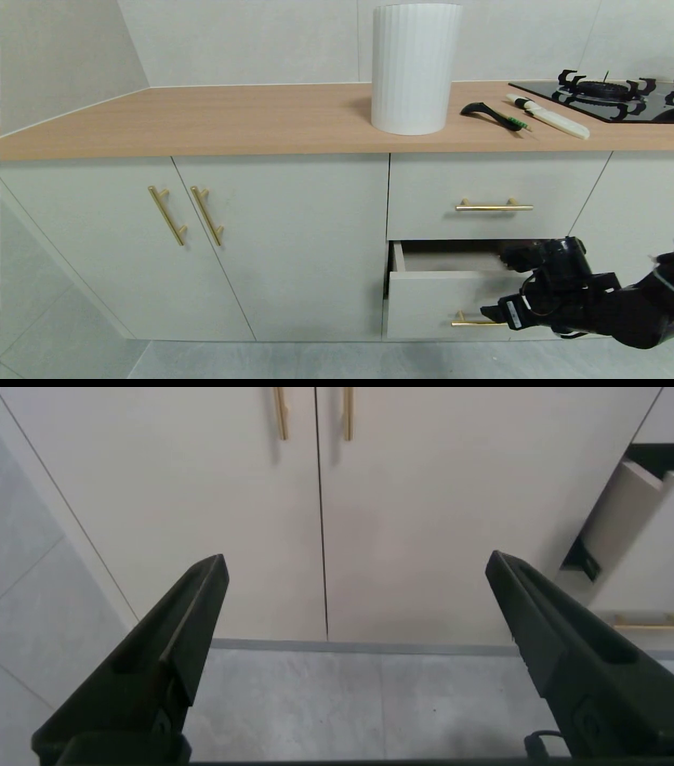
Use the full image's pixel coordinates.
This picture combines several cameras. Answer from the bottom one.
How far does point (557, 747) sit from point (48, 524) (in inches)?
39.18

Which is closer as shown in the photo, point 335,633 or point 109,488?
point 109,488

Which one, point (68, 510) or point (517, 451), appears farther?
point (68, 510)

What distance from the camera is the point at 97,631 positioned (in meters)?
0.665

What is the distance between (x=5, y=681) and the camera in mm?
493

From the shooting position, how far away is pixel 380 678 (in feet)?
2.652

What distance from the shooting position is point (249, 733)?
71.6cm

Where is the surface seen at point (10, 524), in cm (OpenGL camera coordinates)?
(-46.5, 7.5, -49.2)

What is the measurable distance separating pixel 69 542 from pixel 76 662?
213mm

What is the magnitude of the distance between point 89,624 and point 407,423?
648mm

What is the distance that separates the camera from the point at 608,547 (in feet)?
1.707

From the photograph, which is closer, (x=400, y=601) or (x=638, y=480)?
(x=638, y=480)

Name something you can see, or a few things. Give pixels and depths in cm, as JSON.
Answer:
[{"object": "double cabinet doors", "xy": [311, 499], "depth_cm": 52.9}]

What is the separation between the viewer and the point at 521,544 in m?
0.577

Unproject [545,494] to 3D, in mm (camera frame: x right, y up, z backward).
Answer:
(303, 119, -517)

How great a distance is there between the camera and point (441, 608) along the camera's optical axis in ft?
2.239

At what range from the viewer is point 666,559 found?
19.91 inches

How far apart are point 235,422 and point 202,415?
0.135 feet
